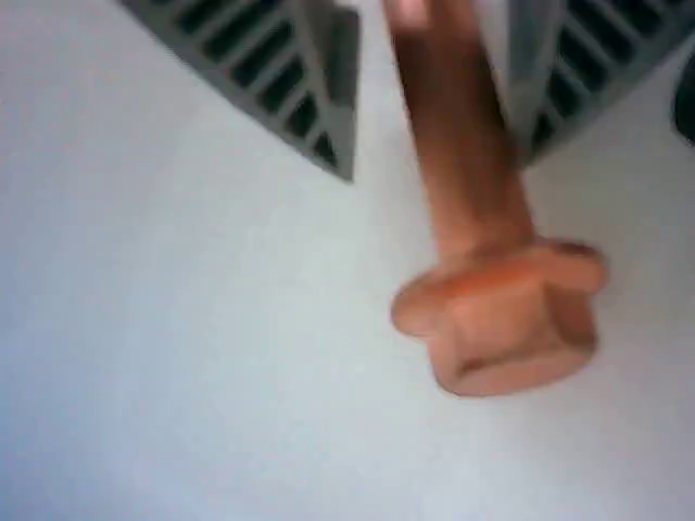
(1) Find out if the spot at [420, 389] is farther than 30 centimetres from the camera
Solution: No
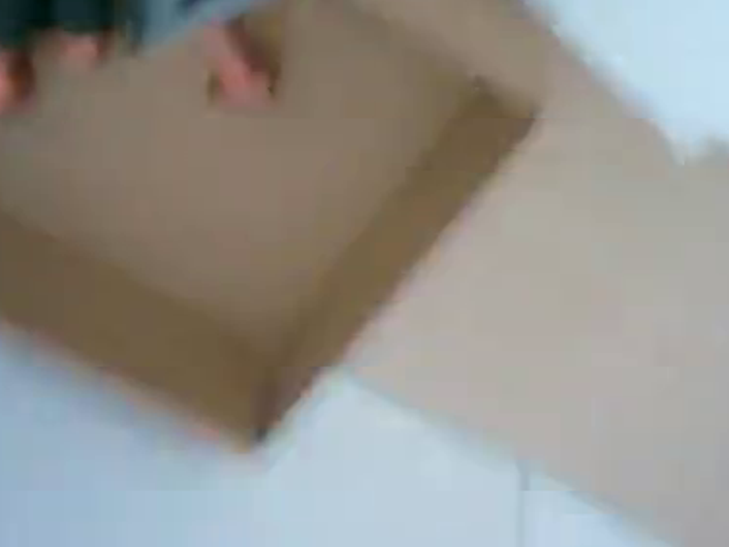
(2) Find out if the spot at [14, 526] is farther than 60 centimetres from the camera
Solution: No
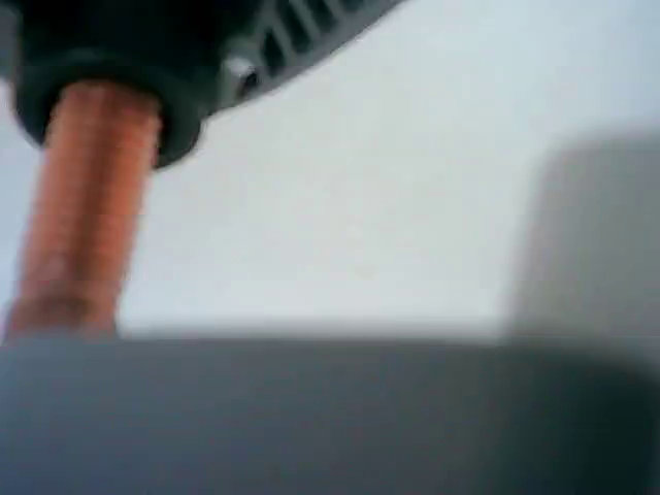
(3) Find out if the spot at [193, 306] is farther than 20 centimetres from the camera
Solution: Yes
